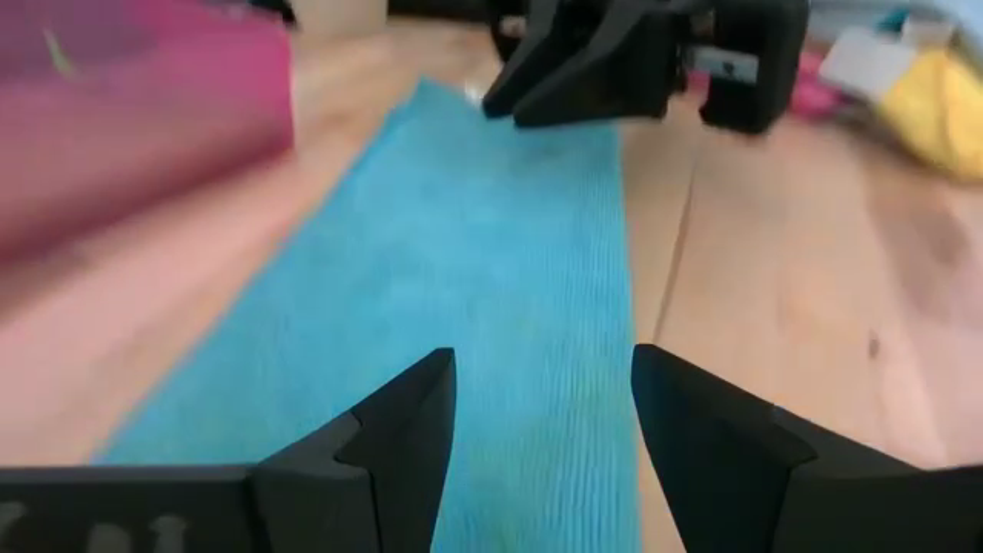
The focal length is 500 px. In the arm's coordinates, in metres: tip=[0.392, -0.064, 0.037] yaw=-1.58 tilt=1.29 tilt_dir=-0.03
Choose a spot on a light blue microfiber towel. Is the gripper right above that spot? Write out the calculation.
Light blue microfiber towel: at (458, 252)
Where the gripper would land: (522, 483)
Error right in the picture: about -0.024 m
Error up in the picture: about 0.107 m
Picture right, in the arm's axes = (cos(yaw), sin(yaw)) = (cos(-1.58), sin(-1.58)) = (-0.009, -1.000)
Picture up, in the arm's axes = (-sin(yaw), cos(yaw)) = (1.000, -0.009)
Move = error right * picture right + error up * picture up = -0.024 * (-0.009, -1.000) + 0.107 * (1.000, -0.009) = (0.107, 0.023) m
Target = tip + move = (0.392, -0.064) + (0.107, 0.023) = (0.499, -0.041) m
Length of the move = sqrt(0.107^2 + 0.023^2) = 0.109 m
Lined up (within 0.02 m)? 0.109 >= 0.02, so no
